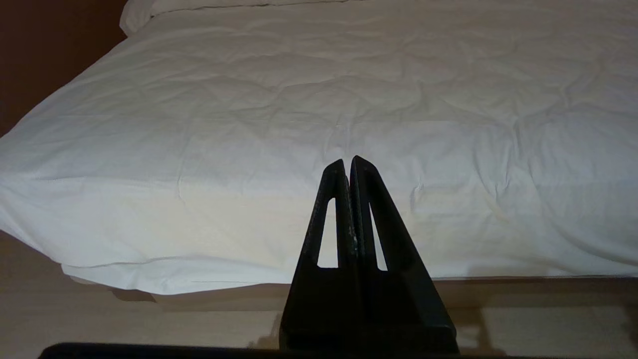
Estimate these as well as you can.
(1) At what distance from the camera does the spot at (279, 58) appear (m)? Just the number.
Solution: 0.793
(2) what's the real distance the spot at (500, 210) to the spot at (515, 143)
Give it in m. Just the number.
Solution: 0.115
(3) the depth at the spot at (274, 274) (m)? Just the number.
Solution: 0.631
(4) the depth at the spot at (148, 44) (m)? Just the number.
Solution: 0.873
(5) I'd like to know the distance between the spot at (148, 44) and the spot at (134, 231). Give it in m. Just the number.
Solution: 0.563
